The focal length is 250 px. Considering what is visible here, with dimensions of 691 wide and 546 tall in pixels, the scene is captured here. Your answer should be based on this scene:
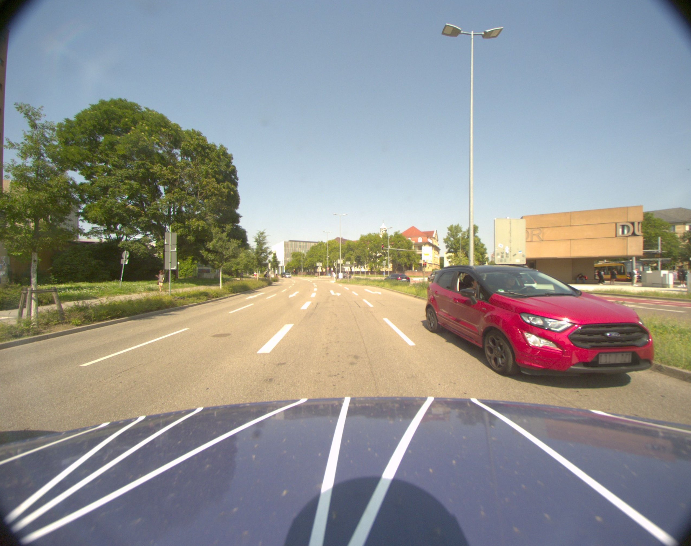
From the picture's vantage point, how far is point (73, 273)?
84.1 feet

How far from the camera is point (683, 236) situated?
2786 inches

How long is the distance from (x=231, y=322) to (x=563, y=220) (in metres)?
32.2

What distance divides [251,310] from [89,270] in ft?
88.8

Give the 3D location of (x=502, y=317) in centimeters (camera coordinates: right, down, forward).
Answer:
(226, 64, 351)

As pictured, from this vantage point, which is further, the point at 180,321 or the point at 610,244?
the point at 610,244

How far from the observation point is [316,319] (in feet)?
29.8

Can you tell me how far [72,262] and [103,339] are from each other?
28.2m

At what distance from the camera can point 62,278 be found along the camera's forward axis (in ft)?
82.0

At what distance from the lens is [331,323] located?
26.6 feet

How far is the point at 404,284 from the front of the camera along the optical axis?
19715mm

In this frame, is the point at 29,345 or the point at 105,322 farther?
the point at 105,322

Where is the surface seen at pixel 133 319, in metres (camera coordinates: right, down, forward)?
(-8.10, 1.78, 9.44)

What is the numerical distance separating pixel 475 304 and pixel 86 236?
11908 mm

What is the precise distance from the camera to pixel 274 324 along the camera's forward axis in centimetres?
824

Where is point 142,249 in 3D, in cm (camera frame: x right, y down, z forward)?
(-1872, -216, 2289)

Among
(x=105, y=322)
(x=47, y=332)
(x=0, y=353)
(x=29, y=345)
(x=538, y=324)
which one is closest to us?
(x=538, y=324)

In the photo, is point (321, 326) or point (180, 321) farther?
point (180, 321)

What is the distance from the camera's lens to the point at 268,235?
30.0m

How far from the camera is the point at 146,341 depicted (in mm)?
6589

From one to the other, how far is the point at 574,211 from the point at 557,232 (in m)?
2.40

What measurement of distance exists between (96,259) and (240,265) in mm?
32402

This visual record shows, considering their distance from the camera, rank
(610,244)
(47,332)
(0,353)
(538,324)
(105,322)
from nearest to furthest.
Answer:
(538,324), (0,353), (47,332), (105,322), (610,244)
